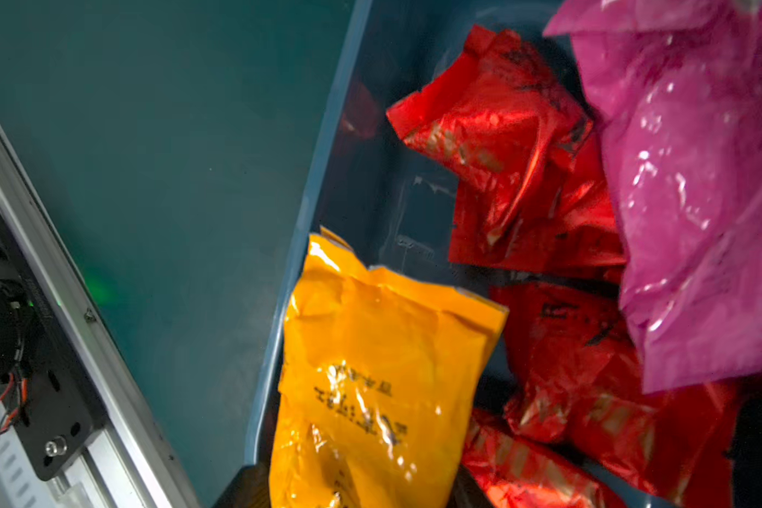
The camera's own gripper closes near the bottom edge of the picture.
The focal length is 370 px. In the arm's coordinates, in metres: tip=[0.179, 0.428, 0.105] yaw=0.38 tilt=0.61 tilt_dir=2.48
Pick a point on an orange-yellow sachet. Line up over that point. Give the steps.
Orange-yellow sachet: pixel (367, 393)
Spot straight below the gripper: (333, 497)
Gap right in the picture: about 0.010 m
Gap up in the picture: about 0.026 m
Picture right, in the arm's axes = (cos(yaw), sin(yaw)) = (cos(0.38), sin(0.38)) = (0.929, 0.371)
Picture up, in the arm's axes = (-sin(yaw), cos(yaw)) = (-0.371, 0.929)
Move = gap right * picture right + gap up * picture up = 0.010 * (0.929, 0.371) + 0.026 * (-0.371, 0.929) = (0.000, 0.028) m
Target = tip + move = (0.179, 0.428) + (0.000, 0.028) = (0.179, 0.456) m
Distance to move = sqrt(0.000^2 + 0.028^2) = 0.028 m
Lined up before moving (within 0.02 m)? 0.028 >= 0.02, so no
